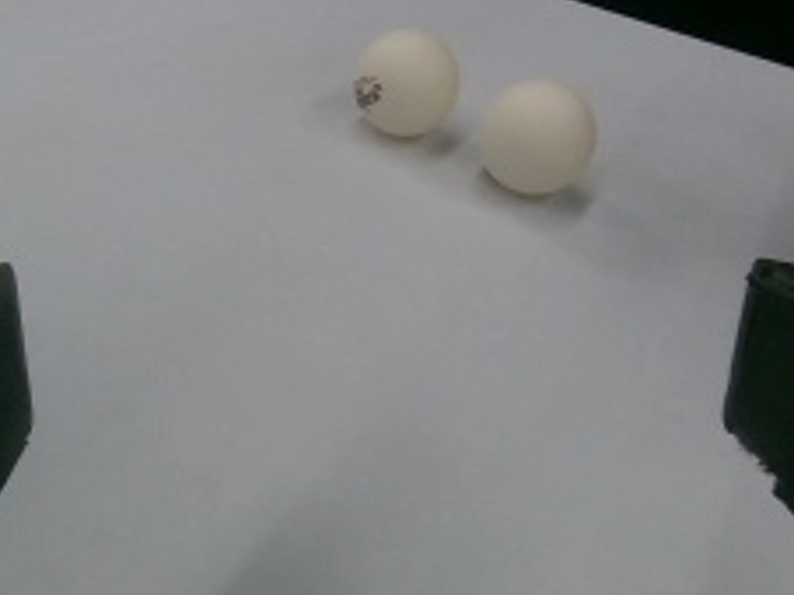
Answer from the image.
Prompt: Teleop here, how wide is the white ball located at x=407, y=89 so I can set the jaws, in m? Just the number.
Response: 0.037

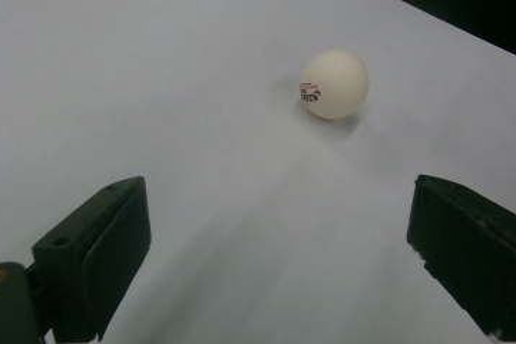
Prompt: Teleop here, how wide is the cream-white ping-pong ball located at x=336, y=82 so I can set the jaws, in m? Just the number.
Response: 0.038

